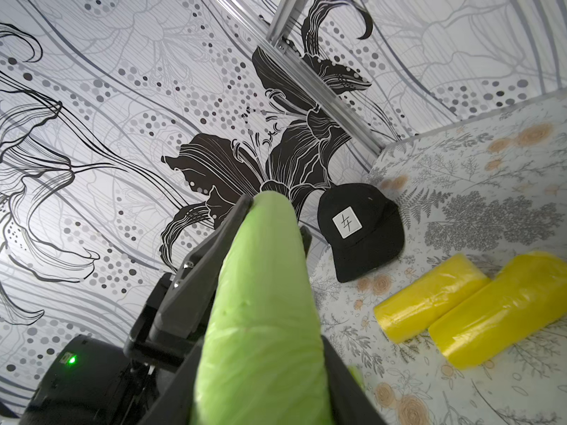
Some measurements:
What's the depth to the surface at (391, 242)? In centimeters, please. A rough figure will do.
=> 47 cm
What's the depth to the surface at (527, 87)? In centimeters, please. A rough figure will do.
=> 44 cm
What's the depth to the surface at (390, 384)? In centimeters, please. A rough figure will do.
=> 34 cm
